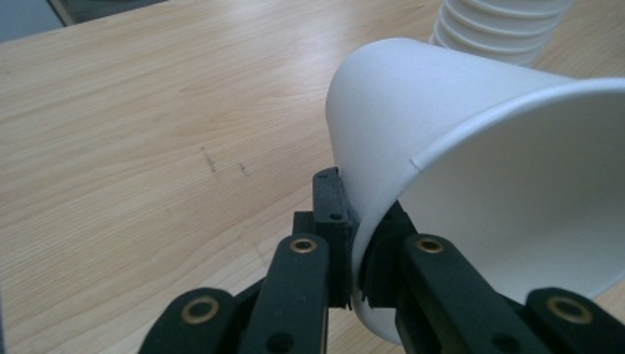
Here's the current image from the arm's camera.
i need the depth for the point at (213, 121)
roughly 29 centimeters

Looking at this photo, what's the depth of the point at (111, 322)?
roughly 19 centimeters

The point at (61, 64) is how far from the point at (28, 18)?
roughly 120 centimeters

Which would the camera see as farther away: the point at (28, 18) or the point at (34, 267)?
the point at (28, 18)

